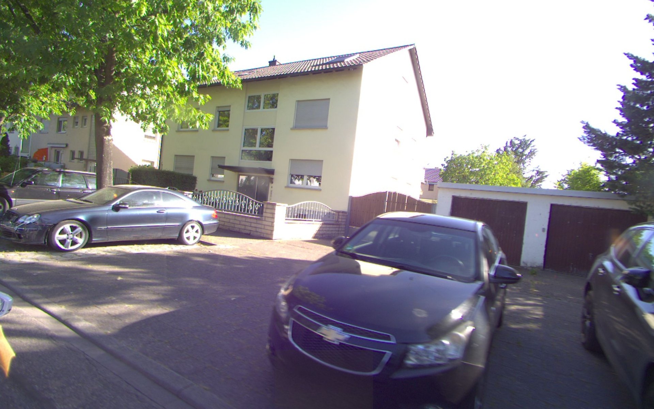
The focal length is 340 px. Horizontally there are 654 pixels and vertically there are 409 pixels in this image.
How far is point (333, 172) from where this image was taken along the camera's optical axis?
1531 centimetres

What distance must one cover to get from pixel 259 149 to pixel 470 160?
31.8 m

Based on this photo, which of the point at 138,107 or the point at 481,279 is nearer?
the point at 481,279

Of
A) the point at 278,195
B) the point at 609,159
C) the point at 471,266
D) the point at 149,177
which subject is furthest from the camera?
the point at 278,195

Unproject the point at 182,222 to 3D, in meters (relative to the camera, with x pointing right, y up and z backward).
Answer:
(-3.76, -0.20, -8.64)

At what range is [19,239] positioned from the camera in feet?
20.0

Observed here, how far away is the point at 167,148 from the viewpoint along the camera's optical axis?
21712 mm

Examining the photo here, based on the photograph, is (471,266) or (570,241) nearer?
(471,266)

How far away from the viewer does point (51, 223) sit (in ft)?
20.8

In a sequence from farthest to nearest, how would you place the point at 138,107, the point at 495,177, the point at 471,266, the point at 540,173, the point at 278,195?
the point at 540,173 > the point at 495,177 > the point at 278,195 > the point at 138,107 > the point at 471,266

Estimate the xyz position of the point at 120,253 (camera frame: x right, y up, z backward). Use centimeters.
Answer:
(-438, -79, -705)

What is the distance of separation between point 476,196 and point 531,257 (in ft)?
8.73

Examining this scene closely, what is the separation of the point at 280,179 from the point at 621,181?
42.4ft

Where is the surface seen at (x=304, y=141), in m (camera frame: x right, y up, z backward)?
(-1.16, 3.35, -16.21)

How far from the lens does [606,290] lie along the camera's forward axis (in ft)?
11.9

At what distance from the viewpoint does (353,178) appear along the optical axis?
49.2 ft

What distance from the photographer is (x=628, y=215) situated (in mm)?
10235

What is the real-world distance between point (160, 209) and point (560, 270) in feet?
39.9

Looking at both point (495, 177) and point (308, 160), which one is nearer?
point (308, 160)

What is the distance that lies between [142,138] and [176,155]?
9.78m

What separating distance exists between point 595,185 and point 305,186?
14.1m

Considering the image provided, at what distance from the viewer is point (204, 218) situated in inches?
359

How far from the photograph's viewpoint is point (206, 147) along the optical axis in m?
19.8
